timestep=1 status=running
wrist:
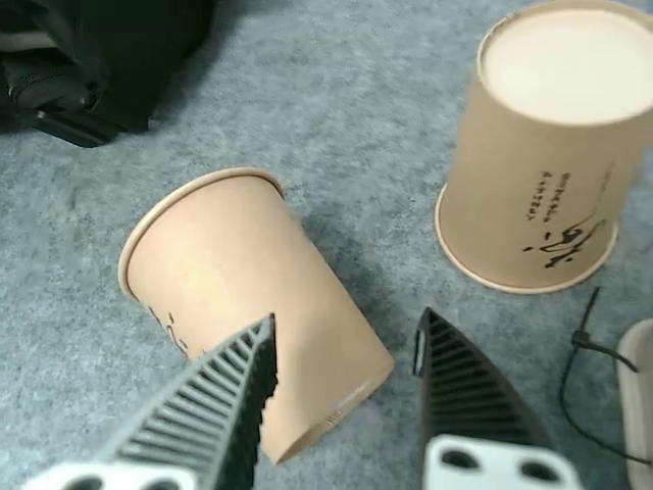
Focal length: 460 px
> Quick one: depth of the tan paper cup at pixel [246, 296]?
15.2 cm
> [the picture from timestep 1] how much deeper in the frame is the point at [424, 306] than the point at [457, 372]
10.5 cm
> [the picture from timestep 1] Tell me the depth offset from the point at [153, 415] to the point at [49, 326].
15.1 cm
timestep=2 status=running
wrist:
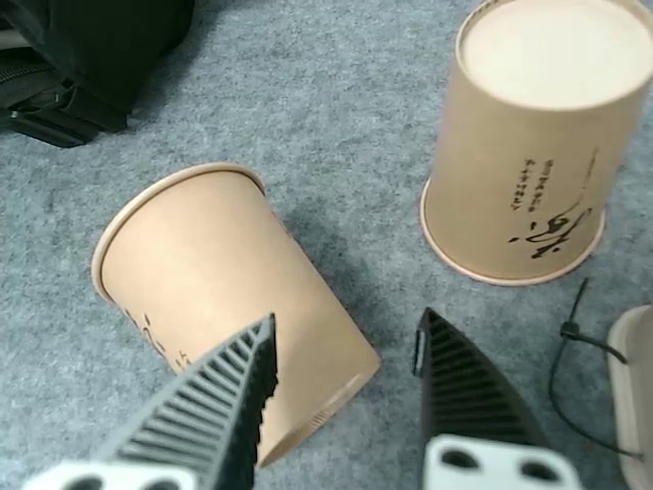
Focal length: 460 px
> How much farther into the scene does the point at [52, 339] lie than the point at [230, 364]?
12.4 cm
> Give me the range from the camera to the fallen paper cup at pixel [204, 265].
15.0 cm
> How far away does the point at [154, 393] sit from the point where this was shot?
20.4 cm
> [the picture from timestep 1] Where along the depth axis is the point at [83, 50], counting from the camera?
23.3 cm
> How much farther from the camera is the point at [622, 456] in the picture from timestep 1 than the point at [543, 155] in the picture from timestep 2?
2.9 cm
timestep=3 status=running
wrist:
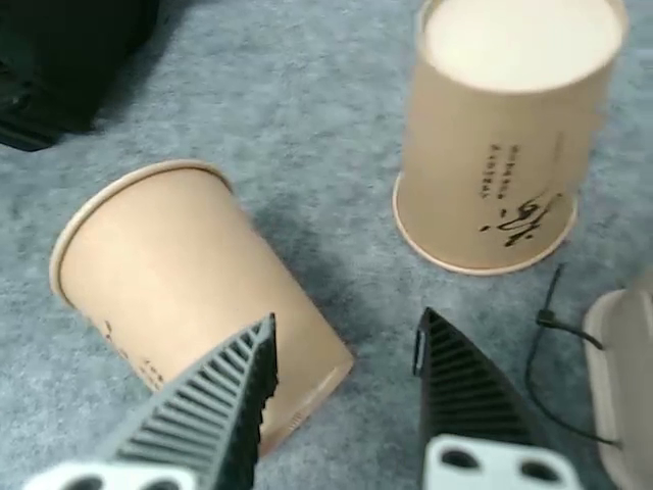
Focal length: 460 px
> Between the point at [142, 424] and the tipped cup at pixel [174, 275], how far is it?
6.6 cm
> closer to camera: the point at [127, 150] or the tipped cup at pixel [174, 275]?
The tipped cup at pixel [174, 275]
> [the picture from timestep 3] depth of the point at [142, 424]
8.5 cm
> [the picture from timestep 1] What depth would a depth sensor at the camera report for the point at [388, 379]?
19.2 cm
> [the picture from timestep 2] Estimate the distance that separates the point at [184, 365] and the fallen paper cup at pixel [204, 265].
3.3 cm
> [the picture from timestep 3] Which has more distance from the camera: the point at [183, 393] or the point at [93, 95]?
The point at [93, 95]
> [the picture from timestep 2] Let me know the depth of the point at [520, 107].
12.4 cm
